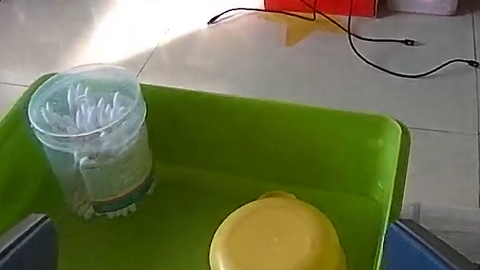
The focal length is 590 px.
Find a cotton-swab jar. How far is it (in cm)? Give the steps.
Position in the image: (101, 146)
Endpoints: (81, 67), (98, 217)
Span in the image = √((98 − 81)² + (217 − 67)²) = 151 px
Real span ≈ 9.4 cm
Depth = focal length × real span / span in the image = 590 × 9.4 / 151 = 36.7 cm
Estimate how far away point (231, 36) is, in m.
1.115
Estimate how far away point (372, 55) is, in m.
1.007
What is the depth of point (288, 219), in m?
0.315
